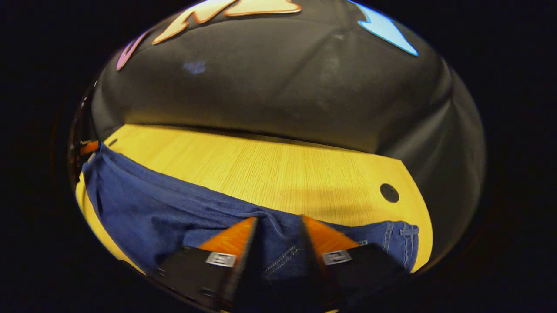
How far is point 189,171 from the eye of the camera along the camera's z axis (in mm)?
214

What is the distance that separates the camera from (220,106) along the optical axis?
0.843 feet

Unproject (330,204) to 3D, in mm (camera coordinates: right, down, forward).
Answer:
(82, 82, 206)

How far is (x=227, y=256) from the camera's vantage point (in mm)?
64

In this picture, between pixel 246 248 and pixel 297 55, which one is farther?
pixel 297 55

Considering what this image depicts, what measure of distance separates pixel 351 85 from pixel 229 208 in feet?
1.00

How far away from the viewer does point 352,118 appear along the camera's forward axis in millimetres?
256

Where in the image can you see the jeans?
(148,213)

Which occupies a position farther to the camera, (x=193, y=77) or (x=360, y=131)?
(x=360, y=131)

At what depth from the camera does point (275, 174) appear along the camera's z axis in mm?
244

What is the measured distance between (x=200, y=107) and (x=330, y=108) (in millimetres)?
277

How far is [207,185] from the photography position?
201 mm

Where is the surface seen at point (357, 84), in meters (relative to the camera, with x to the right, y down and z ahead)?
(0.149, -0.161, 0.198)

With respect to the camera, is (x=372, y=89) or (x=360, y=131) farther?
(x=360, y=131)

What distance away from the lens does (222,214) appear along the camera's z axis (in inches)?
5.95

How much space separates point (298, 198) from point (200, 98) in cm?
29.7

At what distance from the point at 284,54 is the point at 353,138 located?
0.845 ft

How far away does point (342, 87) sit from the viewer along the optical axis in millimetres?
209
